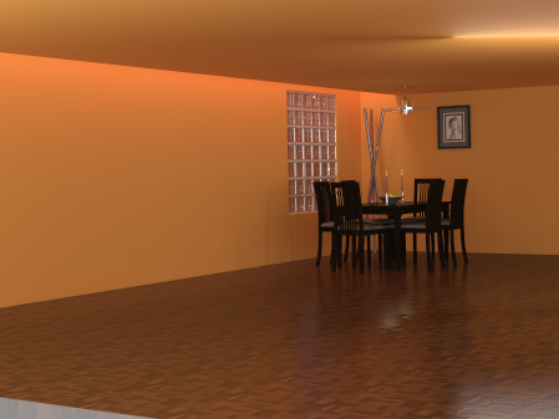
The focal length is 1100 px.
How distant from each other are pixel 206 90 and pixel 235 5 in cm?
452

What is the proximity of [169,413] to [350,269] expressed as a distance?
605cm

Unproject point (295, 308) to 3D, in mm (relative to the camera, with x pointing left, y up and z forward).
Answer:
(-102, -655, 7329)

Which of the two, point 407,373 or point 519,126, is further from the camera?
point 519,126

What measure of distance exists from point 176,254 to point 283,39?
3163 millimetres

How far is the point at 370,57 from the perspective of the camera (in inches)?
315

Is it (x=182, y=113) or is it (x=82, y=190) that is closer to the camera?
(x=82, y=190)

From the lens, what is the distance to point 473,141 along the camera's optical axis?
11.8 metres

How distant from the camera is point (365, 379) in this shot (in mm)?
4864

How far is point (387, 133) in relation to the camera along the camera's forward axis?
40.4ft

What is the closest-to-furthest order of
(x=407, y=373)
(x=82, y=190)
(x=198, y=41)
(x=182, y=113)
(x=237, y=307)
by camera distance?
(x=407, y=373)
(x=198, y=41)
(x=237, y=307)
(x=82, y=190)
(x=182, y=113)

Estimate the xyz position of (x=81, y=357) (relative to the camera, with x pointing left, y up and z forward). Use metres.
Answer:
(0.99, -0.74, 5.49)

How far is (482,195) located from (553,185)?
0.74 meters

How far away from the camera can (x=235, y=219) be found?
10.2m

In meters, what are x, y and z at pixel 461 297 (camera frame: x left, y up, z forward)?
(-1.26, -0.61, 7.86)

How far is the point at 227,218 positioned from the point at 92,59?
2.90 meters

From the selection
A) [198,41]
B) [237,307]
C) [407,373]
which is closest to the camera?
[407,373]

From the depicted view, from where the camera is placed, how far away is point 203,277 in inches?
375

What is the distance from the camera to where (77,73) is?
8.26 metres

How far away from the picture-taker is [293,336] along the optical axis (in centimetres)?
614

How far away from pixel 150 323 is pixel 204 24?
74.9 inches

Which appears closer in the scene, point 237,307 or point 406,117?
point 237,307

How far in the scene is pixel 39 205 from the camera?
7.89m
